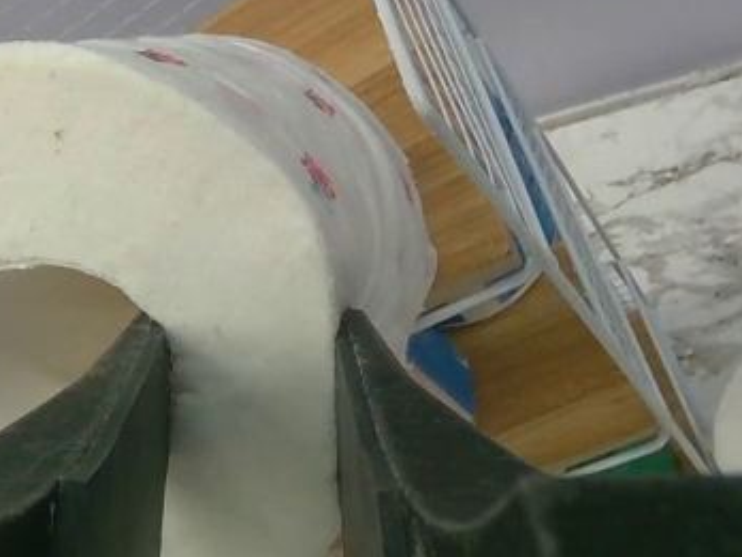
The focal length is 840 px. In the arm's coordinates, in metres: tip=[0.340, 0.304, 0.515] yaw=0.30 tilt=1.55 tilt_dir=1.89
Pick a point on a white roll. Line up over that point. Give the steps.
White roll: at (26, 195)
Where the gripper would land: (257, 332)
Offset right in the picture ≈ -0.014 m
Offset up in the picture ≈ 0.010 m
Picture right, in the arm's axes = (cos(yaw), sin(yaw)) = (cos(0.30), sin(0.30)) = (0.955, 0.296)
Picture up, in the arm's axes = (-sin(yaw), cos(yaw)) = (-0.296, 0.955)
Move = offset right · picture right + offset up · picture up = -0.014 · (0.955, 0.296) + 0.010 · (-0.296, 0.955) = (-0.016, 0.005) m
New position = tip + move = (0.340, 0.304) + (-0.016, 0.005) = (0.324, 0.309) m
Length of the move = √((-0.016)² + 0.005²) = 0.017 m
Lined up already (within 0.02 m)? 0.017 < 0.02, so yes
